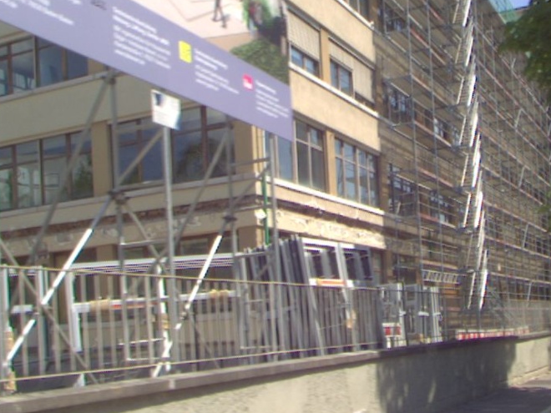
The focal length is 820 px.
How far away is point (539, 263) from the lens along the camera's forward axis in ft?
224

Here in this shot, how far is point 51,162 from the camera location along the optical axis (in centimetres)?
3675

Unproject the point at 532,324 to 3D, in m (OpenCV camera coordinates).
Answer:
(6.01, 2.62, 18.76)

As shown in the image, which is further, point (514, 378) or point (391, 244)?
point (391, 244)

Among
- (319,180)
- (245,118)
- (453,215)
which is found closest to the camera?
(245,118)

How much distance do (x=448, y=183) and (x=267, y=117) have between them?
38.4 metres

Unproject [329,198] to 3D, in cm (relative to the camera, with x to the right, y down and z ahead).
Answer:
(205, -27, 3111)

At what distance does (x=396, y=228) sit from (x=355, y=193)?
156 inches

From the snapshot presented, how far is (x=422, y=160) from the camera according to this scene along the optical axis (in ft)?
138

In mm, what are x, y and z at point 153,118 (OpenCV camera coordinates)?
(-995, -688, 6902)

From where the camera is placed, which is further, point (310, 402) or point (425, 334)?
point (425, 334)

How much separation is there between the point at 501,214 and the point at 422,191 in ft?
36.5

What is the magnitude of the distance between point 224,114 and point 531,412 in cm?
667

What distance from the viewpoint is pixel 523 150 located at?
63.0 m

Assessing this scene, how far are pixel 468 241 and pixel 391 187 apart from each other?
6863 mm

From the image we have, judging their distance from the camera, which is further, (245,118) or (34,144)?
(34,144)

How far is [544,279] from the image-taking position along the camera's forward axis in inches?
2451

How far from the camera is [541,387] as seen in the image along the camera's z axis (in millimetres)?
15875

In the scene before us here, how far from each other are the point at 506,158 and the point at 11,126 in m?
34.8

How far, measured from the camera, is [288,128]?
31.1ft

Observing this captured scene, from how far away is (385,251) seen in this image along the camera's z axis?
36466 millimetres

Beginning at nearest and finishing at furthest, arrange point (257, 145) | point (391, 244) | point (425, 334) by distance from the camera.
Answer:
point (425, 334)
point (257, 145)
point (391, 244)

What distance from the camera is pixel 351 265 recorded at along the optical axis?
44.2 feet
